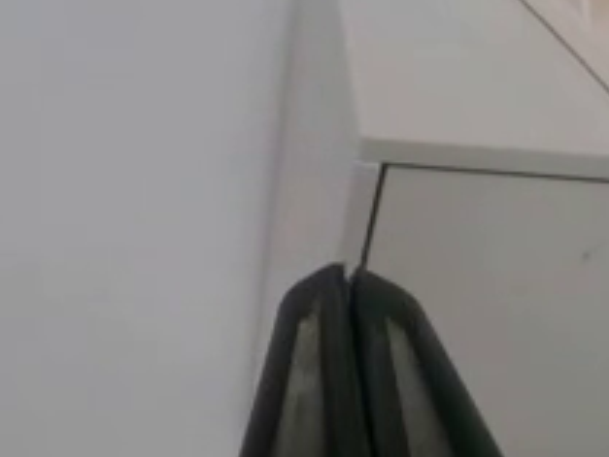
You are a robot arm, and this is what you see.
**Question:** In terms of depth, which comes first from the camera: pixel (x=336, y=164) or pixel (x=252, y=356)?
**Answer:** Pixel (x=336, y=164).

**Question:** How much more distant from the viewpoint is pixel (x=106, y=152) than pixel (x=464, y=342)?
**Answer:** 24.0 centimetres.

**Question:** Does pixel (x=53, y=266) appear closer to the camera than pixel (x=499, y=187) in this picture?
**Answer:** No.

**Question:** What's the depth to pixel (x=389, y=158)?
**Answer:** 29.1 centimetres.

